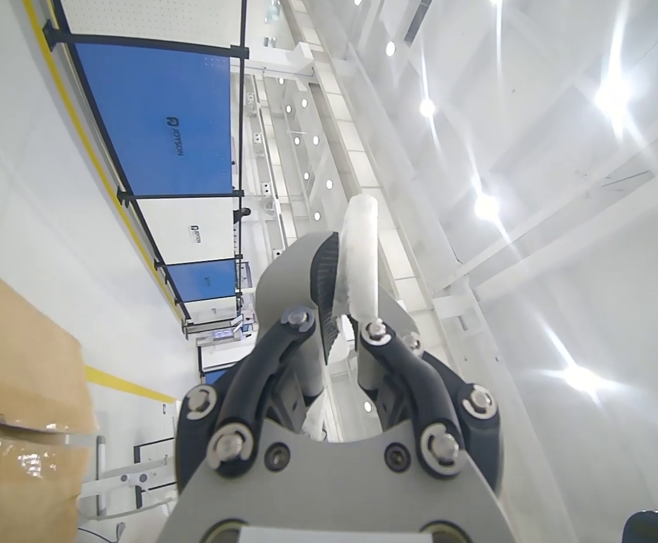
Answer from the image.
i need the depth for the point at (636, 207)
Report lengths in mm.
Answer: 4310 mm
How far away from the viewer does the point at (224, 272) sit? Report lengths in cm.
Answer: 456.7 cm
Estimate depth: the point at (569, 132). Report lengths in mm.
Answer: 5221 mm
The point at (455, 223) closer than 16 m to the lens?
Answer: Yes
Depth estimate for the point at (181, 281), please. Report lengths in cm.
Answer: 447.6 cm
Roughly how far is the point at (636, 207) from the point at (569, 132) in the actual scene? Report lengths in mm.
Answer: 1992 mm
